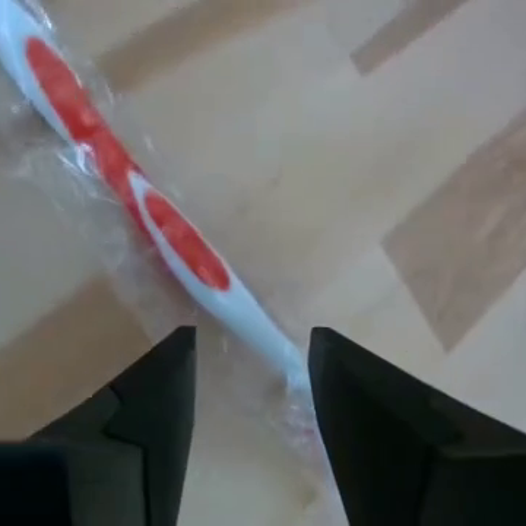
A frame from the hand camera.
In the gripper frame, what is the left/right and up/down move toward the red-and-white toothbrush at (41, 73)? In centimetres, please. Left: 4.8 cm, up: 5.9 cm
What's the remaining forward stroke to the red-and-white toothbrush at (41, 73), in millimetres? 19 mm
